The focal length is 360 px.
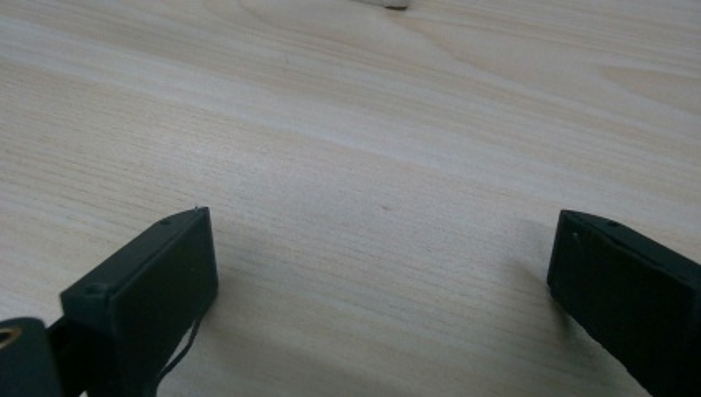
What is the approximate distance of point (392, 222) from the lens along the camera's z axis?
10.8cm

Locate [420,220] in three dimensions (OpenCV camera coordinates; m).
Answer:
(0.021, 0.007, 0.108)

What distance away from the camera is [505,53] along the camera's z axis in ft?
0.466

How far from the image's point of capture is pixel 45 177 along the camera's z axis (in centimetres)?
11.3

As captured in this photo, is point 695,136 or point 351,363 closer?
point 351,363

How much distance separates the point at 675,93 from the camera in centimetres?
13.4

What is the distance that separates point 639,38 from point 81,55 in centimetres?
22.4

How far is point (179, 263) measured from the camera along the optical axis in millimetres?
69

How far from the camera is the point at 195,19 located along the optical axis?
0.488 ft

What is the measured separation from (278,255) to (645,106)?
0.141m

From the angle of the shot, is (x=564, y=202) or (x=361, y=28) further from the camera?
(x=361, y=28)

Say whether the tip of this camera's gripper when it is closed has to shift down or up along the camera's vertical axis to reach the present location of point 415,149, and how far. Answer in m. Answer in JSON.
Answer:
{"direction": "up", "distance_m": 0.023}

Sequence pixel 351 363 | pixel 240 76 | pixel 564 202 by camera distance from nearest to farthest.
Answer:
pixel 351 363, pixel 564 202, pixel 240 76

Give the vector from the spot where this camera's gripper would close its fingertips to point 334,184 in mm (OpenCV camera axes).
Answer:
(-14, -11, 1)

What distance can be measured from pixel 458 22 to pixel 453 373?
0.439 feet

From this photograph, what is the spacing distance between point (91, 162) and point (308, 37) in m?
0.090

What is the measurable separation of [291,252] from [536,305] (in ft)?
0.226

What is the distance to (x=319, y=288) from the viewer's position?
98mm

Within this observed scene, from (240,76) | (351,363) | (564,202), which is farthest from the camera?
(240,76)

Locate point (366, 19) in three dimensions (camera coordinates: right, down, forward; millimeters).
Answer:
(7, -75, 150)

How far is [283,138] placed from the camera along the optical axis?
0.121 meters

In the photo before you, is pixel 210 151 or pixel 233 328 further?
pixel 210 151

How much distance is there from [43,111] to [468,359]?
158 mm

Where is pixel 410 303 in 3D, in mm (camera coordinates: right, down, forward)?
(16, 28, 97)

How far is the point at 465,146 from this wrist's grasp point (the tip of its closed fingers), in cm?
3.9

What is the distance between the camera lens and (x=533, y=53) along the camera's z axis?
0.142 meters

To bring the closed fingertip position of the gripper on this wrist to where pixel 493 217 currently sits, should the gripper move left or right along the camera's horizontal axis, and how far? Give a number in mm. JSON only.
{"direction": "right", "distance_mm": 35}
